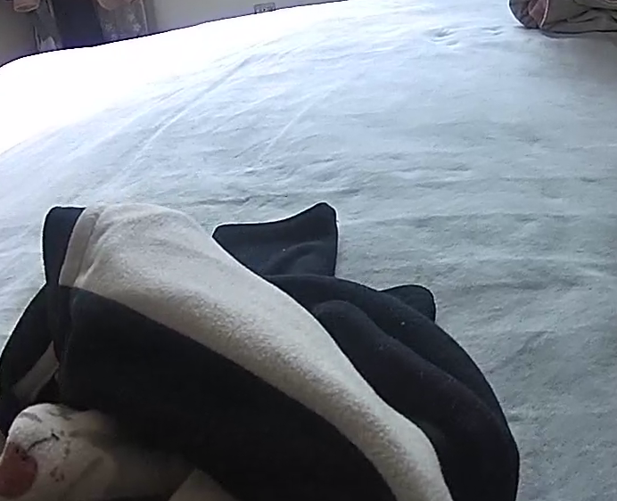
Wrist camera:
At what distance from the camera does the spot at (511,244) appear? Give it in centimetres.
38.0 centimeters.
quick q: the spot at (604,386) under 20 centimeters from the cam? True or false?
False.
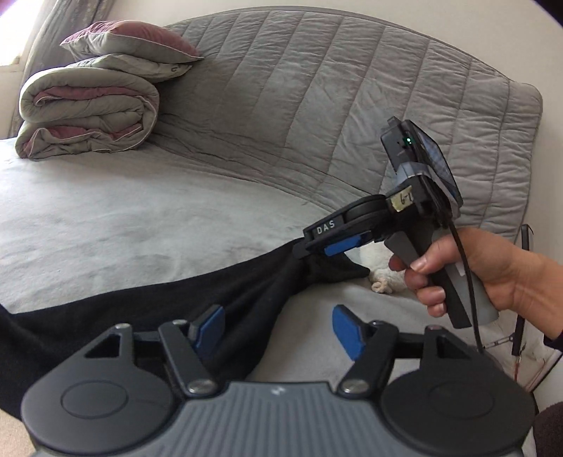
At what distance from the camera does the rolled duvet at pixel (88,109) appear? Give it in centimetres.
54.5 centimeters.
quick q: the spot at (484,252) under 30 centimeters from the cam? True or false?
True.
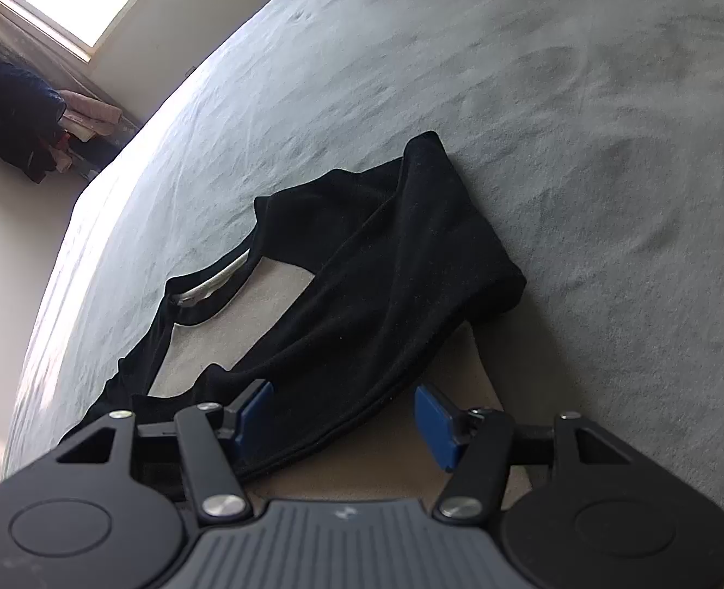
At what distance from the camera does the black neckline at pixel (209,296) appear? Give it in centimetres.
35.5 centimeters.
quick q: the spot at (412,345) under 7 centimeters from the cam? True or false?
False.
